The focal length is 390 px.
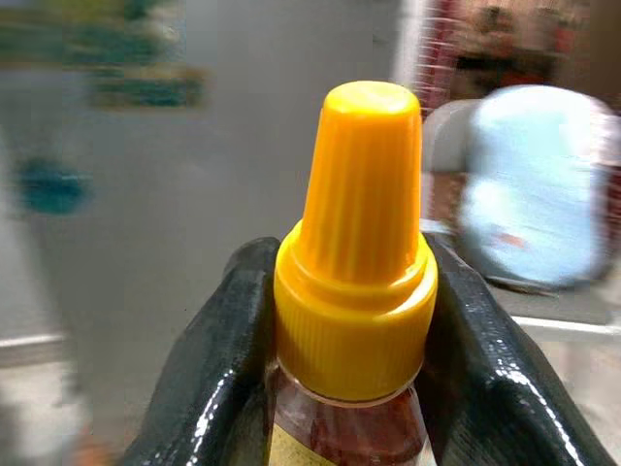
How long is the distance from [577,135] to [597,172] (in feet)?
0.311

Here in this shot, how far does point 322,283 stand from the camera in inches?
2.42

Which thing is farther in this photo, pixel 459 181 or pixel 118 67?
pixel 459 181

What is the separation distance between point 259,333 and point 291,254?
0.046ft

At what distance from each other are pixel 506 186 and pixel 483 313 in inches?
36.02

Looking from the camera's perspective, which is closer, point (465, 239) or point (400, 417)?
point (400, 417)

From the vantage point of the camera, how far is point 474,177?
2.966 ft

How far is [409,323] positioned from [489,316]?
0.50 inches

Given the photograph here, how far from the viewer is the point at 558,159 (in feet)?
2.904

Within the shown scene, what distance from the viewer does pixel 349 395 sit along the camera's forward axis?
6.7 cm

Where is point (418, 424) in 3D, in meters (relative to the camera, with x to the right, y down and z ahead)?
(0.022, 0.040, 0.079)

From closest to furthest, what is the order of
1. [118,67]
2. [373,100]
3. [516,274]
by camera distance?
[373,100], [118,67], [516,274]

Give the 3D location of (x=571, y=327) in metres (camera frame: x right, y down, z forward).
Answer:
(0.523, 0.198, 0.777)

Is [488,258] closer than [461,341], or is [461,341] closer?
[461,341]

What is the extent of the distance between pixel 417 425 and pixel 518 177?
0.928m

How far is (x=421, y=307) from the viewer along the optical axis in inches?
2.51

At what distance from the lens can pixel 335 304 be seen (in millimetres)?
61

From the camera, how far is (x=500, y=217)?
0.859m

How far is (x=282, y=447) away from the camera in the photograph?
0.263ft

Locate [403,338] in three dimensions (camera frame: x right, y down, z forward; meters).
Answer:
(0.015, 0.018, 0.064)

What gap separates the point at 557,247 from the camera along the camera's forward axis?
2.781ft

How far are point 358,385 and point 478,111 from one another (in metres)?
0.976

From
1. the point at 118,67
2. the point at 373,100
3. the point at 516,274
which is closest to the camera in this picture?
the point at 373,100
